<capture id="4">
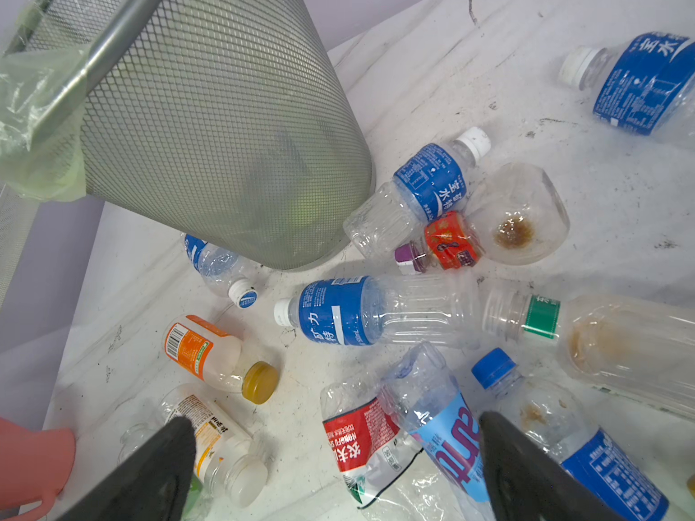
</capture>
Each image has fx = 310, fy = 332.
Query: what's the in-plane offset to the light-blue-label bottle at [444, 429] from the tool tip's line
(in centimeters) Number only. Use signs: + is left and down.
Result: (-7, 9)
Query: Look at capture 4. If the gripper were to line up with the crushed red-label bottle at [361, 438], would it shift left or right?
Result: right
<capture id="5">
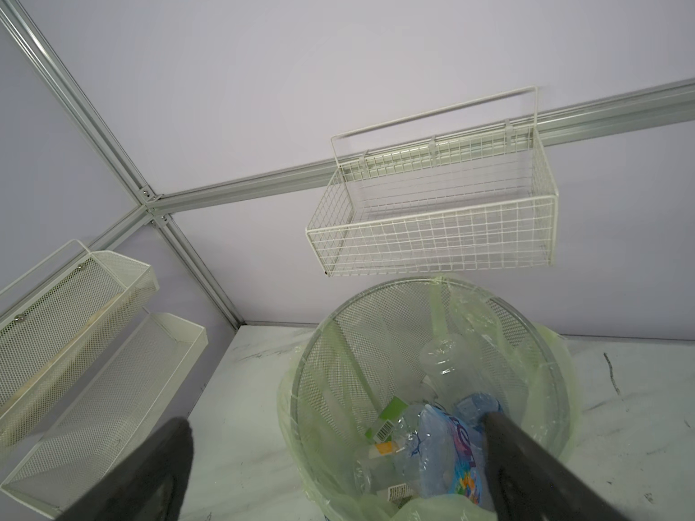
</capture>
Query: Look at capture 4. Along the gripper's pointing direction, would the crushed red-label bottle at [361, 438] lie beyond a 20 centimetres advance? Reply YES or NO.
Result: NO
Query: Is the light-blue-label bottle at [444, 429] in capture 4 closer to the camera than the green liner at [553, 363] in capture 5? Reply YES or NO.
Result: YES
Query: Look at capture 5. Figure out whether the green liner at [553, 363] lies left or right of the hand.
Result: right
